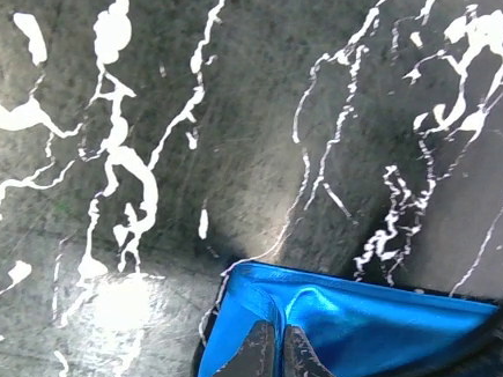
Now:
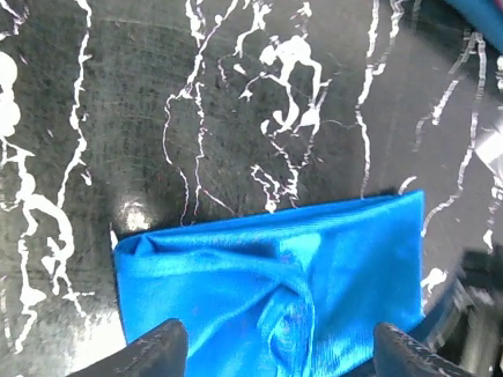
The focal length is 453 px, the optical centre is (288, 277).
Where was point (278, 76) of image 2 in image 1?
[457, 60]
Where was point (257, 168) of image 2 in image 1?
[393, 169]
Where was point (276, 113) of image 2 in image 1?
[439, 108]
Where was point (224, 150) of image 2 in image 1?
[364, 140]
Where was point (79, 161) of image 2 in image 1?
[188, 115]
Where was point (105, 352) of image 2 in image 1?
[160, 343]
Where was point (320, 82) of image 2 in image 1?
[502, 79]
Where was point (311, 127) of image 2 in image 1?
[470, 134]
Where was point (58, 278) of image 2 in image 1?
[127, 252]
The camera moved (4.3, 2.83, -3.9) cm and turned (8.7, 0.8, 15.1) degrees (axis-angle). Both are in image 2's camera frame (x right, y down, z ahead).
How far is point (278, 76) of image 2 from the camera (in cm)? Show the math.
Same point in image 1: (457, 60)
Lens distortion: small
Corrected for the turn = (457, 60) rotated by (-8.7, -0.8, -15.1) degrees = (390, 107)
Disparity in x = 390 - 278 = 112 px
Pixels from centre = 390 - 288 = 102 px
Depth = (focal length * move right - pixels from centre * move ahead) / disparity = (453 * 4.3 - 102 * (-3.9)) / 112 = (1947.9 - (-397.8)) / 112 = 2345.7 / 112 = 20.9 cm
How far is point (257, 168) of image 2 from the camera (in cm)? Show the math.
Same point in image 1: (393, 169)
Lens distortion: small
Corrected for the turn = (393, 169) rotated by (-8.7, -0.8, -15.1) degrees = (362, 217)
Disparity in x = 362 - 257 = 105 px
Pixels from centre = 362 - 288 = 74 px
Depth = (focal length * move right - pixels from centre * move ahead) / disparity = (453 * 4.3 - 74 * (-3.9)) / 105 = (1947.9 - (-288.6)) / 105 = 2236.5 / 105 = 21.3 cm
